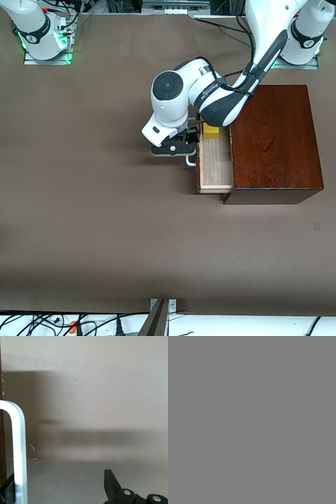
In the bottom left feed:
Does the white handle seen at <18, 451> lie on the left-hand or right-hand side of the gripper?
left

